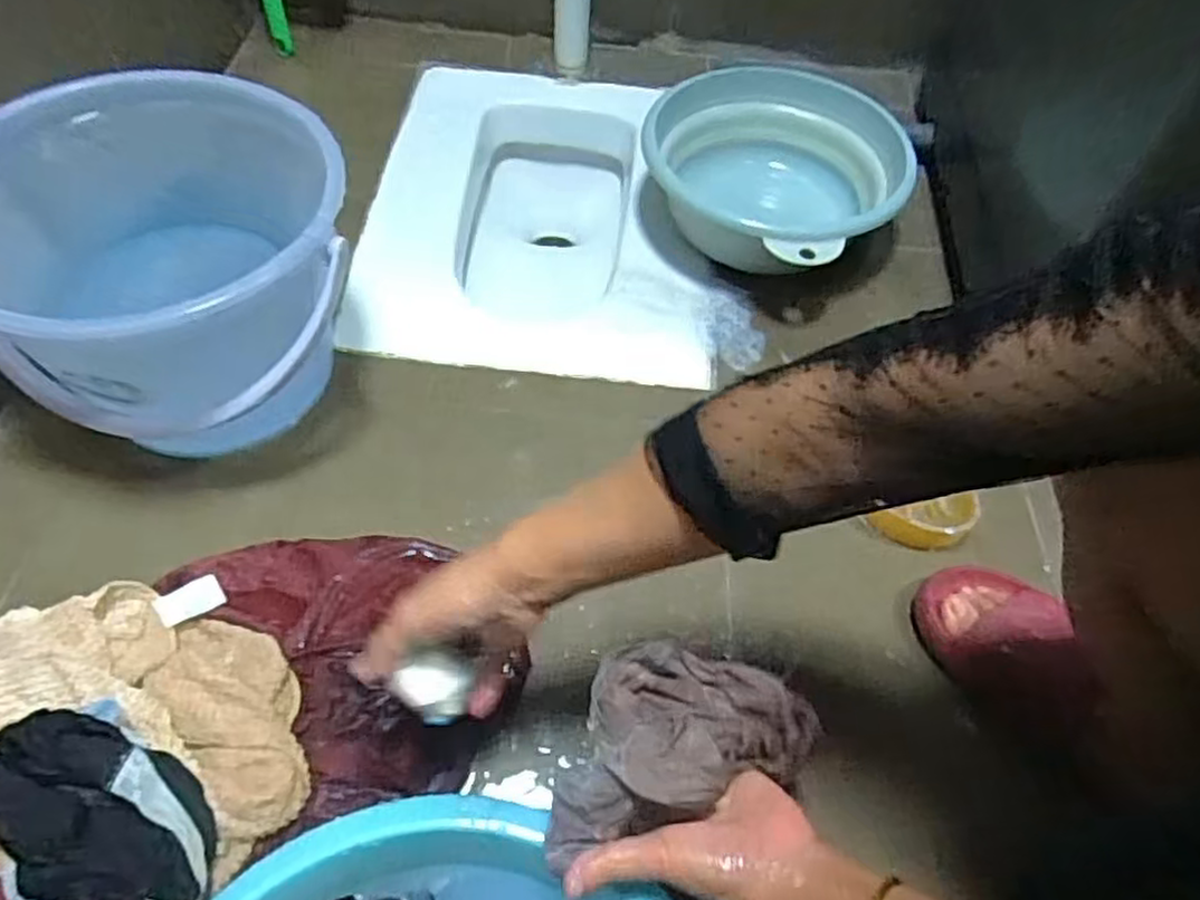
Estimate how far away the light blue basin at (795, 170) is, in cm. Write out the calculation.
Endpoints: (644, 159), (917, 159)
True size ~ 32.9 cm
Apparent size = 917 - 644 = 273 px
Focal length ~ 780 px
Depth = focal length * true size / apparent size = 780 * 32.9 / 273 = 94.0 cm
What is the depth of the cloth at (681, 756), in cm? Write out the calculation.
Endpoints: (550, 816), (820, 721)
True size ~ 16.7 cm
Apparent size = sqrt((820 - 550)**2 + (816 - 721)**2) = 286 px
Depth = focal length * true size / apparent size = 780 * 16.7 / 286 = 45.5 cm
